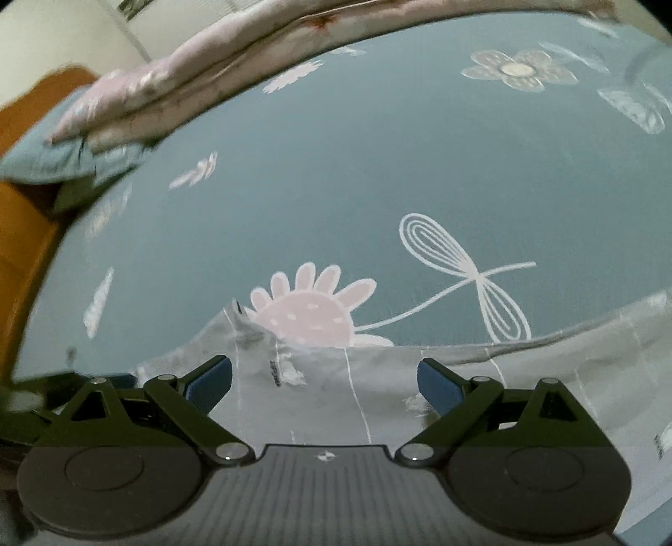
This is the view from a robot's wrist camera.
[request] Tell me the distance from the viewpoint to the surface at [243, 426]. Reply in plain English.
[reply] It's 20.5cm away.
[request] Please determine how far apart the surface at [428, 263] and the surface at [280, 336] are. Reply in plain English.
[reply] I get 12.6cm.
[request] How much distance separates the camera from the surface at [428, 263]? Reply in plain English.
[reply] It's roughly 22.6cm from the lens.
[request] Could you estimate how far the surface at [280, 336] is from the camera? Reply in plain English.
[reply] Close to 24.0cm.
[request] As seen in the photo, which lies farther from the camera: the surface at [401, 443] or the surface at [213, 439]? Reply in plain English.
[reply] The surface at [401, 443] is further away.
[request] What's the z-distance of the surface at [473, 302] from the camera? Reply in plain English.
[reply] Roughly 19.6cm.
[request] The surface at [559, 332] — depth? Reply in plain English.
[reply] About 16.0cm.
